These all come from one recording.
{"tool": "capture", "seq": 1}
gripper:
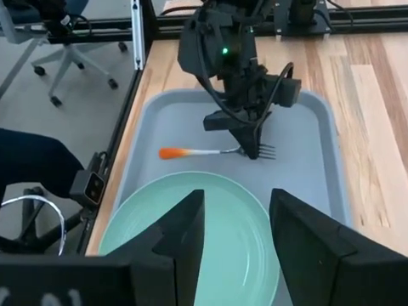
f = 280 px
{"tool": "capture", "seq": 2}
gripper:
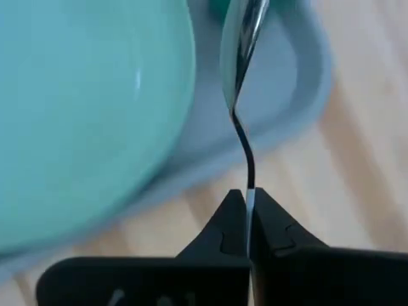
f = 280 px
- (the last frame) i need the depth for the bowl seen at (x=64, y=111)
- 215 millimetres, roughly.
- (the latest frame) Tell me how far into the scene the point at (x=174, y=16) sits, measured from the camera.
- I'd say 205 millimetres.
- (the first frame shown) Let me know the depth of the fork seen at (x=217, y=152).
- The camera is 502 millimetres from the fork seen at (x=217, y=152).
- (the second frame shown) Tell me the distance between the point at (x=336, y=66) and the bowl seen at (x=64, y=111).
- ~248 millimetres
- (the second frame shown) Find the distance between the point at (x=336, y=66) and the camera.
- Roughly 260 millimetres from the viewpoint.
